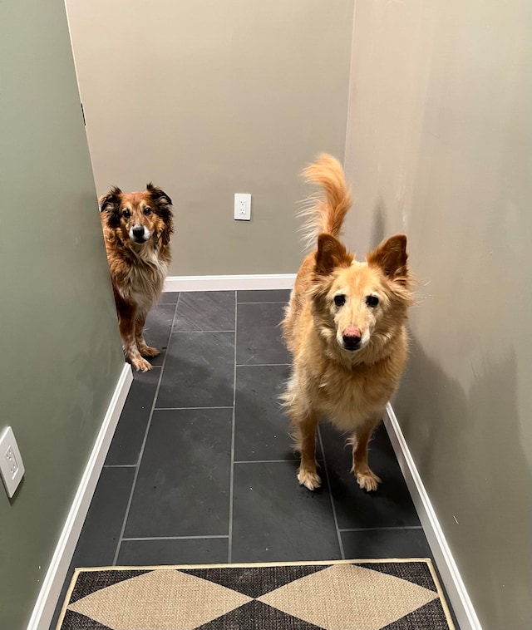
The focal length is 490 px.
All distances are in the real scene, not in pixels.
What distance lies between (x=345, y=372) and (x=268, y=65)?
174 centimetres

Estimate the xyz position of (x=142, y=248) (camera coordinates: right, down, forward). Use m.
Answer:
(-0.55, -0.30, 2.19)

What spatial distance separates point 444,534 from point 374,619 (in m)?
0.31

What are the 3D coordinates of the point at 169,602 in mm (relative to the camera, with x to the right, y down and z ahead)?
(-267, 792, 1347)

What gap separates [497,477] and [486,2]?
1053 millimetres

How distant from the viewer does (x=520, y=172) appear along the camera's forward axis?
3.15ft

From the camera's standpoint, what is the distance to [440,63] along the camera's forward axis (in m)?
1.33

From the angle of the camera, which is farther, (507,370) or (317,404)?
(317,404)

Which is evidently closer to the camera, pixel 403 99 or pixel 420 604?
pixel 420 604

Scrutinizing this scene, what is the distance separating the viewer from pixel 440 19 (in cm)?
132

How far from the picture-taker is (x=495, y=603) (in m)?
1.12

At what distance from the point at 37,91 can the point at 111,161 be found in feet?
4.44

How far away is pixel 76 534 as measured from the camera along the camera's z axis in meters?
1.51

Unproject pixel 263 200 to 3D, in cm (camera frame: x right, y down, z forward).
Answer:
(-2, -64, 275)

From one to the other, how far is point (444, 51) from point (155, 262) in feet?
4.74

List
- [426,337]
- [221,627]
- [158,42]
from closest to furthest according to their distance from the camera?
[221,627] < [426,337] < [158,42]

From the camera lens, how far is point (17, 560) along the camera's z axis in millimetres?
1161

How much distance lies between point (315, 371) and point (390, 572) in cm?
62

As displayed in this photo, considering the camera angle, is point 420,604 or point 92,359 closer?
point 420,604

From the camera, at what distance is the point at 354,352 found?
1.37 m

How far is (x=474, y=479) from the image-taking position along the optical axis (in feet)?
4.00

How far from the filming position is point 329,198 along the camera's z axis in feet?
6.25

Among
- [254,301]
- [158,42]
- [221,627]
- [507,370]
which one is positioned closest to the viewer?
[507,370]
